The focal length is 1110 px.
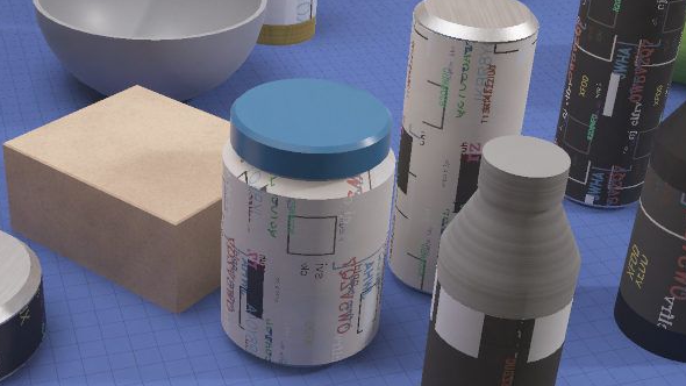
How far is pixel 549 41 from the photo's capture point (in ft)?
2.634

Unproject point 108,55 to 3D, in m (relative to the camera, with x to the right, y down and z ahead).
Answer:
(-0.129, -0.076, 0.616)

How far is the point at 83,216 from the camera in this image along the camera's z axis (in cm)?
50.3

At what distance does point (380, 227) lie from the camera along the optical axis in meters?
0.445

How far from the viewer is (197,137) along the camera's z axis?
1.755 feet

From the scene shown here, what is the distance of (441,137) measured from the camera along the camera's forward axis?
47.3cm

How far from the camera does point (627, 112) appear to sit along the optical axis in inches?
22.21

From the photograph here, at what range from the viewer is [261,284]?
44.3cm

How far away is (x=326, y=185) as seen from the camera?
16.55 inches

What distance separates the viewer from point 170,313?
49.3 cm
